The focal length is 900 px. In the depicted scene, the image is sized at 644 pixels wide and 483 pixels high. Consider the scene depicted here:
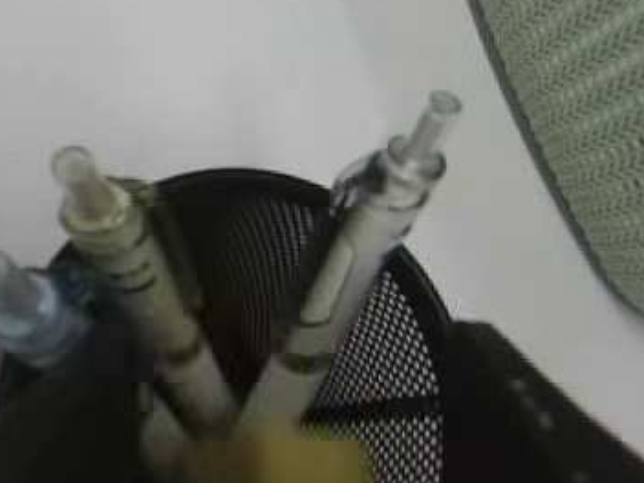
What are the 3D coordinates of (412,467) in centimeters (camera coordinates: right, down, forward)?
(1.6, 4.0, 16.9)

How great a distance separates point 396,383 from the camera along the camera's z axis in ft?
0.585

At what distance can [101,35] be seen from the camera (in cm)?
25.6

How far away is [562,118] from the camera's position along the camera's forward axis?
11.39 inches

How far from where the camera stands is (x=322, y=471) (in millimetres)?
164

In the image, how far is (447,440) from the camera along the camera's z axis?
120 mm

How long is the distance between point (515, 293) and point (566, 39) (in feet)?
0.268

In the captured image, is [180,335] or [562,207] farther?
[562,207]

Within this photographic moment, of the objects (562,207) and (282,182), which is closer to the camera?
(282,182)

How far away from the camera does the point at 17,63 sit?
24.4 cm

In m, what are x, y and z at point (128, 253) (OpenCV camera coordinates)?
(-0.026, 0.002, 0.120)

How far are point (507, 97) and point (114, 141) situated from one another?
14.1 centimetres

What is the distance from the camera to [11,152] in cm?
23.9

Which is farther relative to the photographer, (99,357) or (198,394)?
(198,394)

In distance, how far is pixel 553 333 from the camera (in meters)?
0.298

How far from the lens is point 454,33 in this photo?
0.310 metres

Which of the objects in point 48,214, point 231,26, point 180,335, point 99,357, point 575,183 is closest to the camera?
point 99,357

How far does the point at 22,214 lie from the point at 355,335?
0.343ft

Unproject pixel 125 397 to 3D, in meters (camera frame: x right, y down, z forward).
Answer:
(-0.023, 0.018, 0.108)

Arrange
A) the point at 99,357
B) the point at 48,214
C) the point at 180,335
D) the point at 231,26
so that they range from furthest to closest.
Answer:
the point at 231,26 → the point at 48,214 → the point at 180,335 → the point at 99,357

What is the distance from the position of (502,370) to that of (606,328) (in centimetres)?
21.6

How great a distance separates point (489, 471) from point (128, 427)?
0.042m
